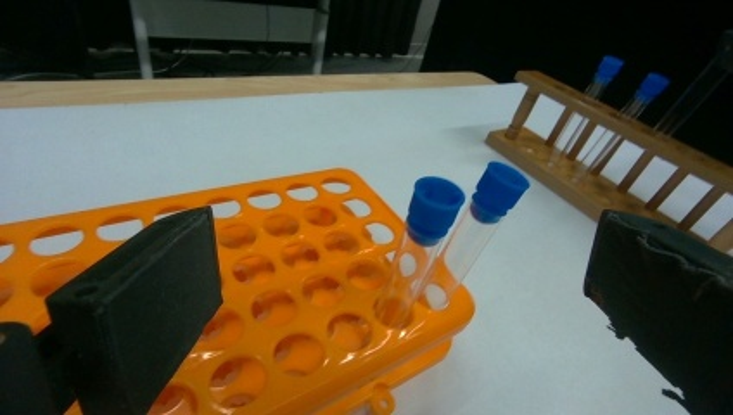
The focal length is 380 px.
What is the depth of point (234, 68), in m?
1.926
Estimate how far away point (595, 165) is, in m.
0.381
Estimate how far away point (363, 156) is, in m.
0.353
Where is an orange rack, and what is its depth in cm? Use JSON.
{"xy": [296, 353], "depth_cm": 14.3}
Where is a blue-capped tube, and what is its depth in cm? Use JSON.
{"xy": [438, 197], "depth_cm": 12.2}
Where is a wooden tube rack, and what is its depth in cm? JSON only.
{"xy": [592, 194], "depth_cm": 36.1}
